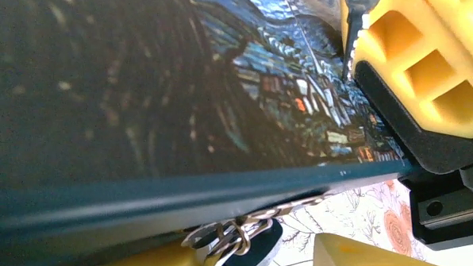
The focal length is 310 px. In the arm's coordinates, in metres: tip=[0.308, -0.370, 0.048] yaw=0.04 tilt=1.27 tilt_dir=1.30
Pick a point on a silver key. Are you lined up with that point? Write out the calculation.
Silver key: pixel (355, 7)
Where the gripper would land if lowered straight down: (261, 247)
Gap right in the image ≈ -0.024 m, ignoring height (the point only appears right of the landing spot because of the viewpoint)
Gap up in the image ≈ 0.035 m
Image right, in the arm's axes = (cos(yaw), sin(yaw)) = (cos(0.04), sin(0.04)) = (0.999, 0.040)
Image up, in the arm's axes = (-sin(yaw), cos(yaw)) = (-0.040, 0.999)
Move = gap right × image right + gap up × image up = -0.024 × (0.999, 0.040) + 0.035 × (-0.040, 0.999) = (-0.025, 0.034) m
New position = tip + move = (0.308, -0.370) + (-0.025, 0.034) = (0.283, -0.336) m
Distance to move = √((-0.025)² + 0.034²) = 0.042 m
Lined up (within 0.02 m)? 0.042 ≥ 0.02, so no
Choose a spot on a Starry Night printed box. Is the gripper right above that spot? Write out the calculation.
Starry Night printed box: pixel (159, 86)
Where the gripper would land if lowered straight down: (261, 247)
Gap right in the image ≈ -0.057 m
Gap up in the image ≈ -0.007 m, ignoring height (the point only appears above the landing spot because of the viewpoint)
Image right, in the arm's axes = (cos(yaw), sin(yaw)) = (cos(0.04), sin(0.04)) = (0.999, 0.040)
Image up, in the arm's axes = (-sin(yaw), cos(yaw)) = (-0.040, 0.999)
Move = gap right × image right + gap up × image up = -0.057 × (0.999, 0.040) + (-0.007) × (-0.040, 0.999) = (-0.057, -0.009) m
New position = tip + move = (0.308, -0.370) + (-0.057, -0.009) = (0.251, -0.379) m
Distance to move = √((-0.057)² + (-0.009)²) = 0.058 m
Lined up (within 0.02 m)? 0.058 ≥ 0.02, so no
